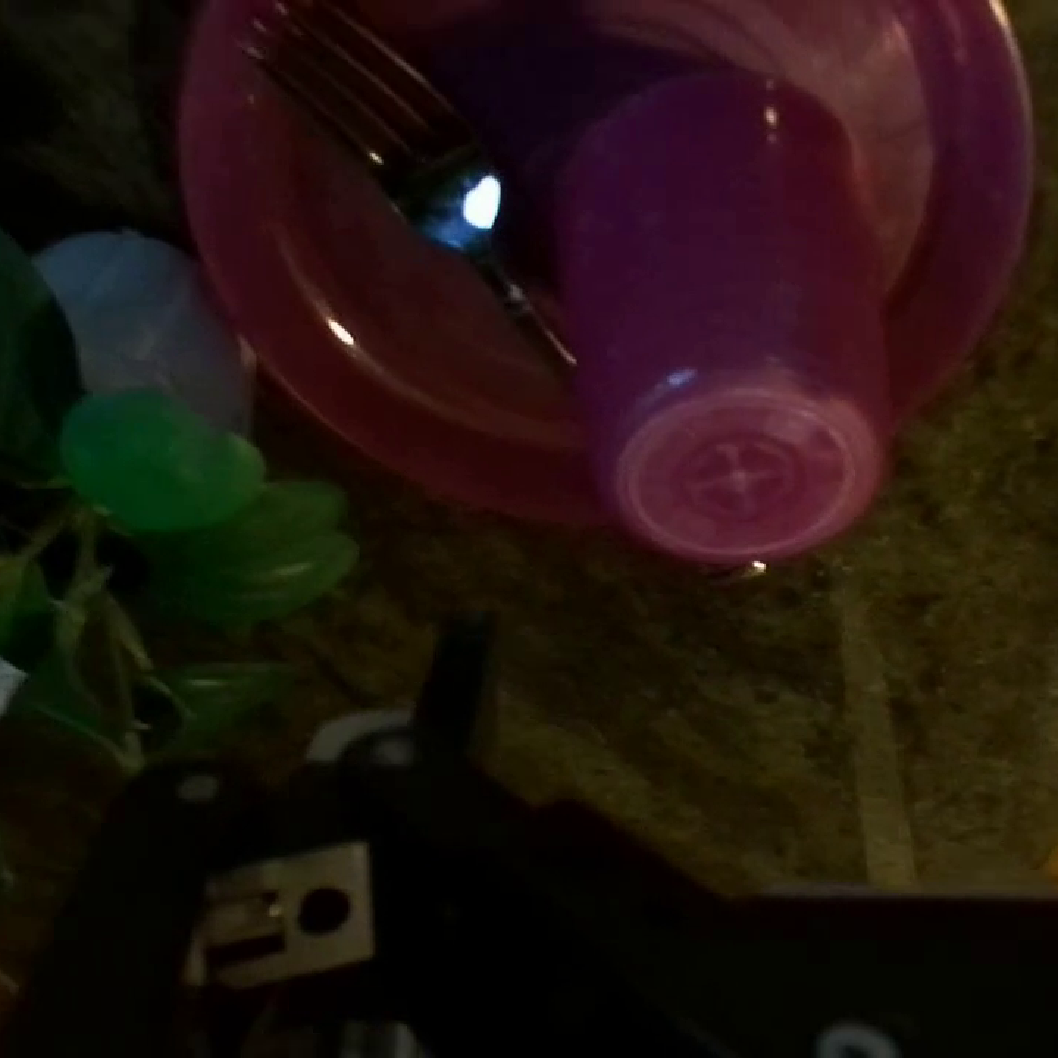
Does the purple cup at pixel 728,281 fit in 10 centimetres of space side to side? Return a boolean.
true
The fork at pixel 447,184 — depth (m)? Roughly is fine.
0.24 metres
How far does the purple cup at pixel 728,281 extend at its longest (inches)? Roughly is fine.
4 inches
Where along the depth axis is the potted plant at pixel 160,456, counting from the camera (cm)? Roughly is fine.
19 centimetres
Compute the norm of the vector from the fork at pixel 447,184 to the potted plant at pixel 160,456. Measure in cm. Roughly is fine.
9 centimetres
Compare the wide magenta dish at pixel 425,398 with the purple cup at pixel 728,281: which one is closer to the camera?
the purple cup
